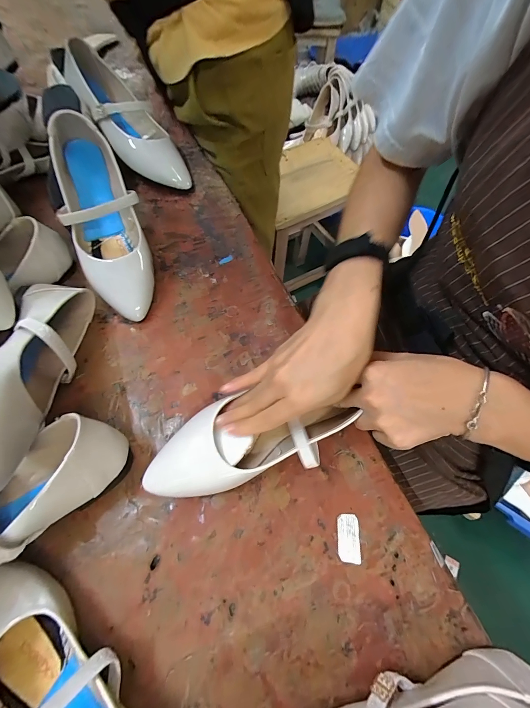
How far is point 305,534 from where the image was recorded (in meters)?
0.287

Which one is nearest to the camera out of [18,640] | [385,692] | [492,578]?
[385,692]

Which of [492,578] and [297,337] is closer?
[297,337]

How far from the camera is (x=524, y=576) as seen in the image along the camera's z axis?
124.6 centimetres

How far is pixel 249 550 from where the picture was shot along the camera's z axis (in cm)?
28.0

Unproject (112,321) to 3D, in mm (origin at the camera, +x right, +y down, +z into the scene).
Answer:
(-193, -41, 379)

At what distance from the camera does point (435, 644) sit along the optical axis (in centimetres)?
25.6

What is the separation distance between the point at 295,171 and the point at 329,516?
32.68 inches

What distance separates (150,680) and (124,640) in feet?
0.116

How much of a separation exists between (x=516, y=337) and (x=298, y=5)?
53.1 cm

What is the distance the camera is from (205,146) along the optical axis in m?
0.478

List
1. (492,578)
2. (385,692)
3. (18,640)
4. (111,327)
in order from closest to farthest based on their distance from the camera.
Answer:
1. (385,692)
2. (18,640)
3. (111,327)
4. (492,578)

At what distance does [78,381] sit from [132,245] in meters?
0.188

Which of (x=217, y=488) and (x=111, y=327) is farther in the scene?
(x=111, y=327)

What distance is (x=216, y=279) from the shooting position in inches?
16.29

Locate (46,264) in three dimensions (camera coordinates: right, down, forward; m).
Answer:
(-0.268, -0.109, 0.369)

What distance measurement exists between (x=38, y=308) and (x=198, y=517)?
0.270 meters

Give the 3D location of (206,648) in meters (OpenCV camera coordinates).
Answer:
(-0.048, 0.244, 0.250)

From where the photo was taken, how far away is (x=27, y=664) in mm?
241

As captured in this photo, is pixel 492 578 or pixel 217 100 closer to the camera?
pixel 217 100

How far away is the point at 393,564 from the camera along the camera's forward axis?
0.907 ft

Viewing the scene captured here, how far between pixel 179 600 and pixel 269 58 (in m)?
0.644

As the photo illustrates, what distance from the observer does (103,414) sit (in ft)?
1.079
